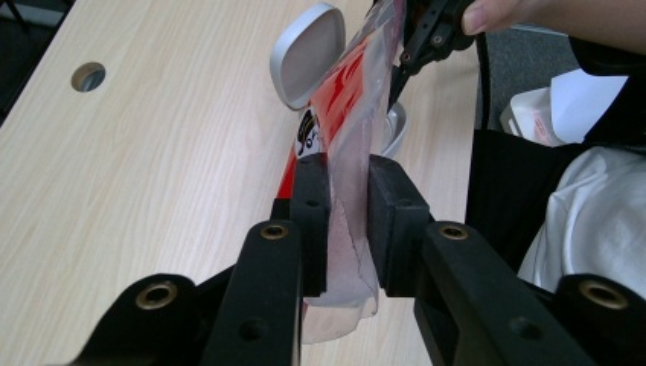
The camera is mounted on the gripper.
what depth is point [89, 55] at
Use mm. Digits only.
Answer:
466
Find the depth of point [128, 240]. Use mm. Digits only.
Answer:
374
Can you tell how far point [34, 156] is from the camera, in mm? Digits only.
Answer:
419
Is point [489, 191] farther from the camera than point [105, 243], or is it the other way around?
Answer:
point [489, 191]
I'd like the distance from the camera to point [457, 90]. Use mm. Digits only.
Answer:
410
